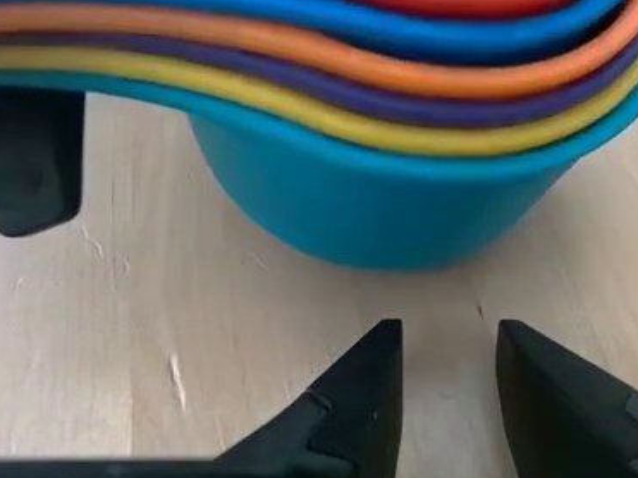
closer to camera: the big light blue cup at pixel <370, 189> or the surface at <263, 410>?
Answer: big light blue cup at pixel <370, 189>
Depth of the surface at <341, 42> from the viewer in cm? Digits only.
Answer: 6.6
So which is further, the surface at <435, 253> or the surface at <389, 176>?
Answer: surface at <435, 253>
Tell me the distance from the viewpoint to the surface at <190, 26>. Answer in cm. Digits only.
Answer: 6.6
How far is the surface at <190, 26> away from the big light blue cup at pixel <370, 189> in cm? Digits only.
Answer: 3.1
